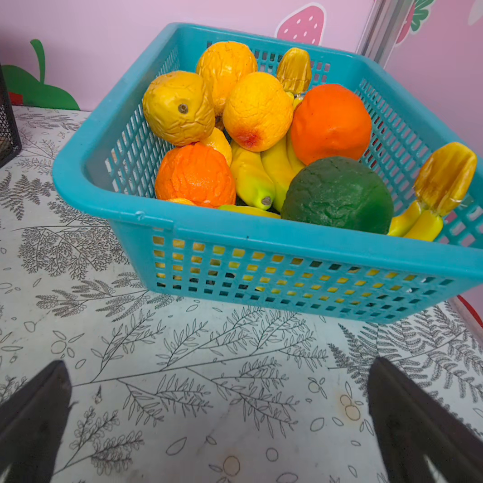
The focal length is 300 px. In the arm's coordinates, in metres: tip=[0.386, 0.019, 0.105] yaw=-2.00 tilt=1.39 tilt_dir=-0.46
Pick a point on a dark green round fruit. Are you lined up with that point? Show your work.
Dark green round fruit: pixel (337, 193)
Spot straight below the gripper: (189, 473)
Offset right in the image ~ 0.070 m
Offset up in the image ~ 0.097 m
Image right, in the arm's axes = (cos(yaw), sin(yaw)) = (cos(-2.00), sin(-2.00)) = (-0.416, -0.909)
Image up, in the arm's axes = (-sin(yaw), cos(yaw)) = (0.909, -0.416)
Move = offset right * image right + offset up * image up = 0.070 * (-0.416, -0.909) + 0.097 * (0.909, -0.416) = (0.059, -0.104) m
Target = tip + move = (0.386, 0.019) + (0.059, -0.104) = (0.445, -0.085) m
Distance to move = sqrt(0.059**2 + (-0.104)**2) = 0.120 m
Lined up (within 0.02 m)? 0.120 >= 0.02, so no
